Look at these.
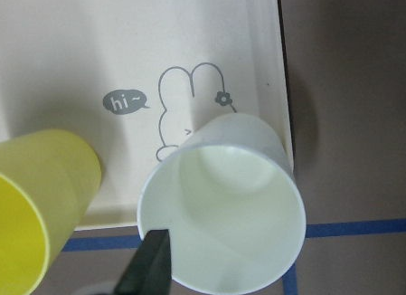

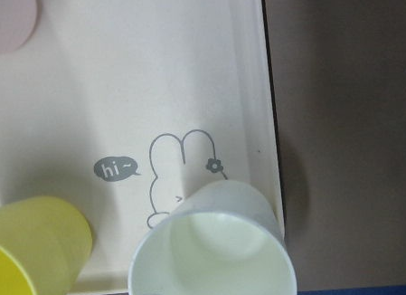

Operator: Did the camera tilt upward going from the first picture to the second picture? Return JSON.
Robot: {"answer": "yes"}
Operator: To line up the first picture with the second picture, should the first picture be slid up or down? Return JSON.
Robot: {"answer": "down"}
